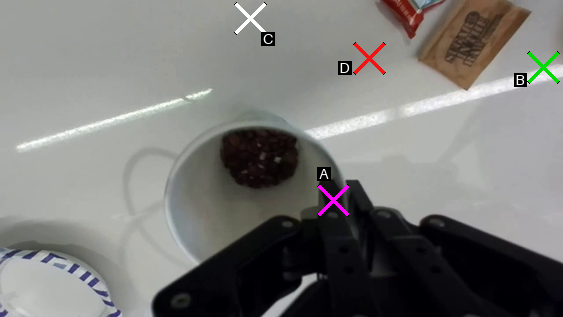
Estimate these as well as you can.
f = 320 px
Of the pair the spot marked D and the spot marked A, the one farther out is the spot marked D.
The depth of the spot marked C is 22.7 cm.
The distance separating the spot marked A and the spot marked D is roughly 13.9 cm.
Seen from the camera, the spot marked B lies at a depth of 24.3 cm.
